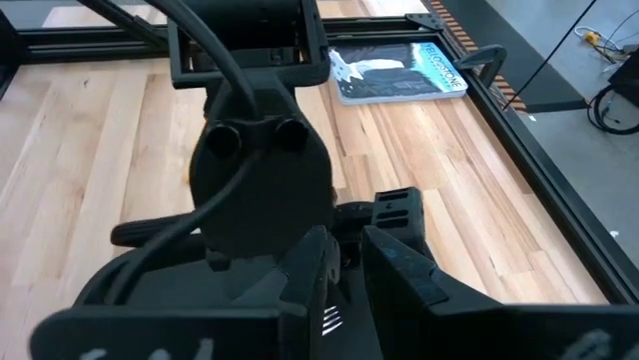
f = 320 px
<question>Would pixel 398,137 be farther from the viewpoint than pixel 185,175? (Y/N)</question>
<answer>Y</answer>
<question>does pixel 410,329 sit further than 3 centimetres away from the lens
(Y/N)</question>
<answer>Y</answer>
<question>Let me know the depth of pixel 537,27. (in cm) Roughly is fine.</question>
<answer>241</answer>
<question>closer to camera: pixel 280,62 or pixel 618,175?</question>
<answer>pixel 280,62</answer>
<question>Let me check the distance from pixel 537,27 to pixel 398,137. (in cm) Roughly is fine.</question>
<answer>270</answer>
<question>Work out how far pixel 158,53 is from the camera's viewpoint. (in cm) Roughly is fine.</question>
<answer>54</answer>
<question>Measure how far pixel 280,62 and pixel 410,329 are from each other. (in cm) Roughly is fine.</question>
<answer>15</answer>
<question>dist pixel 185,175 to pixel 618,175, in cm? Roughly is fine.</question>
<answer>204</answer>
